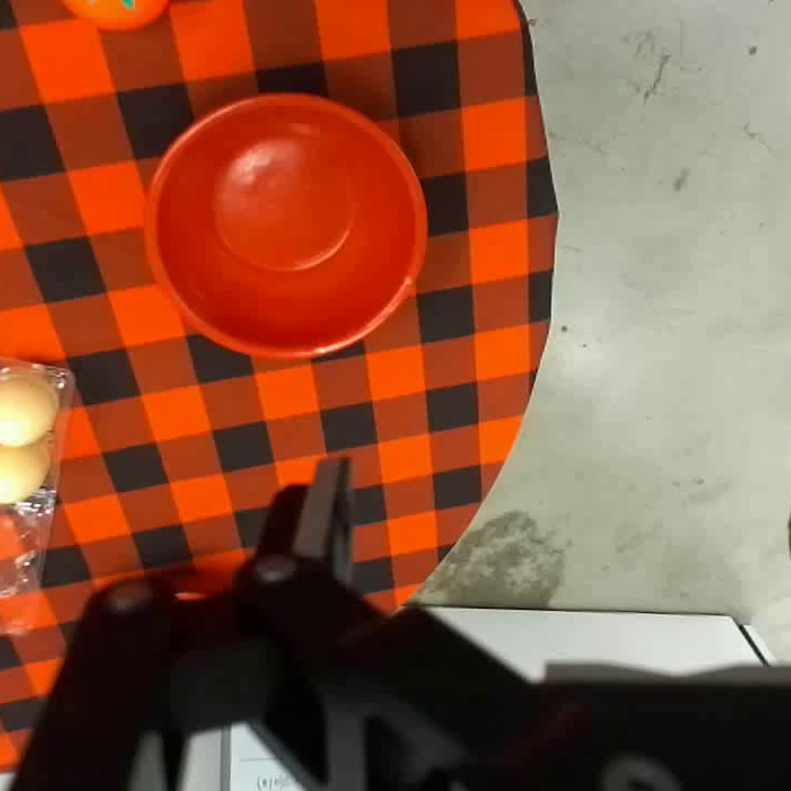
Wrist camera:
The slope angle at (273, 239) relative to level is 2 degrees.
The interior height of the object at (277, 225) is 0.05 m.
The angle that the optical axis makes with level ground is 58 degrees.
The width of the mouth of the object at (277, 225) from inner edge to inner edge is 0.15 m.
